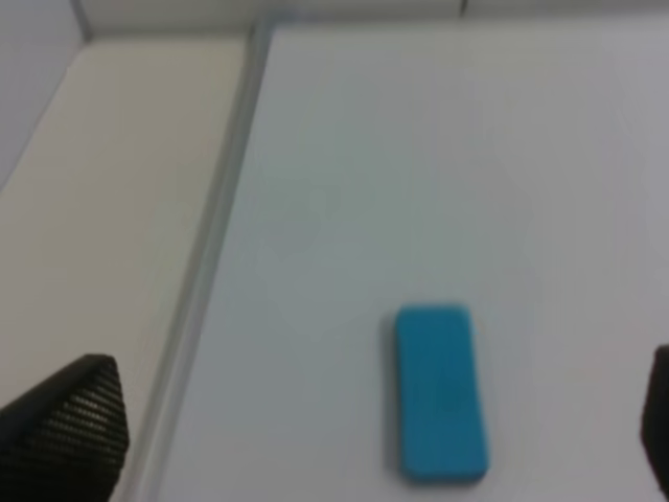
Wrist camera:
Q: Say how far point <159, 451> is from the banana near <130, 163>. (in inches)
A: not in view
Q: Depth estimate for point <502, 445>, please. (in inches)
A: 16.1 inches
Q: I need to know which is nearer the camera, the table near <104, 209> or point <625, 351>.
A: point <625, 351>
